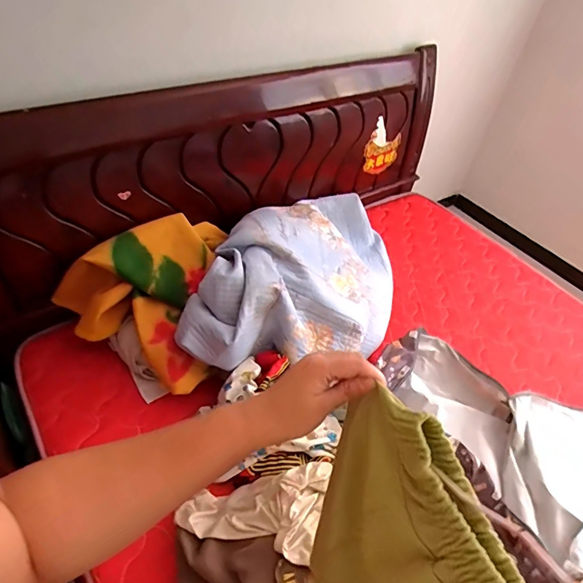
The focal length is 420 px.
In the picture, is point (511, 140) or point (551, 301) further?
point (511, 140)

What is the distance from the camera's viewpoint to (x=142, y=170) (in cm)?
121.4

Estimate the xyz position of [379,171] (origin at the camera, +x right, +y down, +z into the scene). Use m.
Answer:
(0.350, -0.478, 1.665)

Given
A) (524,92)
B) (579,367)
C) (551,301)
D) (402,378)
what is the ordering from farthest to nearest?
(524,92) > (551,301) > (579,367) > (402,378)

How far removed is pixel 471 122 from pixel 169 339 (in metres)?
1.936

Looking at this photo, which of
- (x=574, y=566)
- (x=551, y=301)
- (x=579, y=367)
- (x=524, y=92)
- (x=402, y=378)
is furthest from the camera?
(x=524, y=92)

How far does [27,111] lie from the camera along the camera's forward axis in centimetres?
96.7

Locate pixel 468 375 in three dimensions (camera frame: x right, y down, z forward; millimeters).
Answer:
(523, 247, 1236)

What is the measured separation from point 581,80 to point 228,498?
7.507 feet

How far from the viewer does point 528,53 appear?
6.283 feet

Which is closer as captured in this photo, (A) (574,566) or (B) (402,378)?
(A) (574,566)

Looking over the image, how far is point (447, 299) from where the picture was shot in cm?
147.9

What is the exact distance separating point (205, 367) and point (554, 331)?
1.163 m

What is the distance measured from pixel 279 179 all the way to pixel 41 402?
0.975 meters

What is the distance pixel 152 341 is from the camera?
1.102m

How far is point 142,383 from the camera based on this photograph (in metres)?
1.139

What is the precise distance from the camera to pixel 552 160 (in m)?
2.182

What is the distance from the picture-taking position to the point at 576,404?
125.8 centimetres

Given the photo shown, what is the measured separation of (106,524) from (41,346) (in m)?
1.025

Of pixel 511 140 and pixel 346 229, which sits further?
pixel 511 140

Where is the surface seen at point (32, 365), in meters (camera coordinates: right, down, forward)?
(-0.723, 0.206, 1.168)

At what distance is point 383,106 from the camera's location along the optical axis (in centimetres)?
150.6

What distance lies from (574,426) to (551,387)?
0.139 metres
